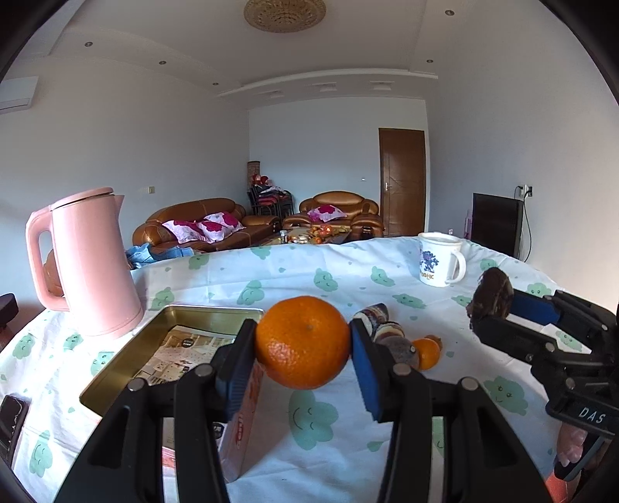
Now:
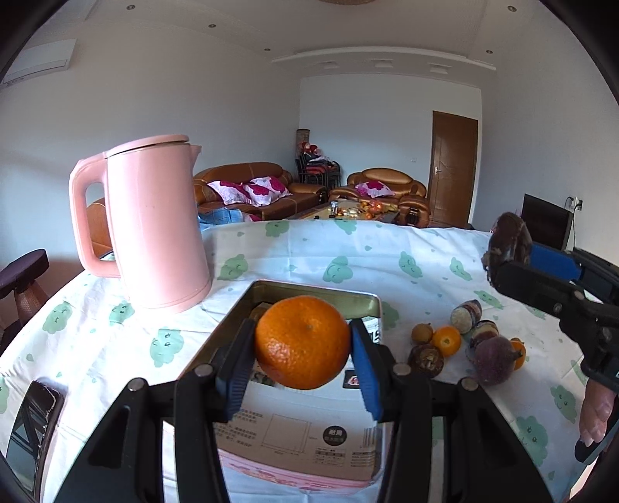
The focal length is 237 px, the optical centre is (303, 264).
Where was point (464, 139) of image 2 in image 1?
[412, 151]
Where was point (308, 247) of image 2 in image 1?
[225, 275]
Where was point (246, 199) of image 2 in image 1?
[199, 237]
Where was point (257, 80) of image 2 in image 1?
[206, 115]
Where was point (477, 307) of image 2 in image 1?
[380, 310]
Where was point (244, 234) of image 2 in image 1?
[171, 269]
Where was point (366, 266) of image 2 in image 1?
[279, 287]
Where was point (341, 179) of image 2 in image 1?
[294, 207]
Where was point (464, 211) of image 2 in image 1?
[419, 222]
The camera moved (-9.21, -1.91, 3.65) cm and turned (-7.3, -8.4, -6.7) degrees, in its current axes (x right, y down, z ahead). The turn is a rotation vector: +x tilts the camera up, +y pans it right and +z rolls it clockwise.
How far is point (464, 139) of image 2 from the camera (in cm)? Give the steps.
Same point in image 1: (412, 151)
Lens distortion: too large to triangulate
Estimated depth ≈ 301.1 cm
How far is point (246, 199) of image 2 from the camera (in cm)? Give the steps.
Same point in image 1: (199, 237)
Lens distortion: too large to triangulate
Estimated depth ≈ 237.4 cm
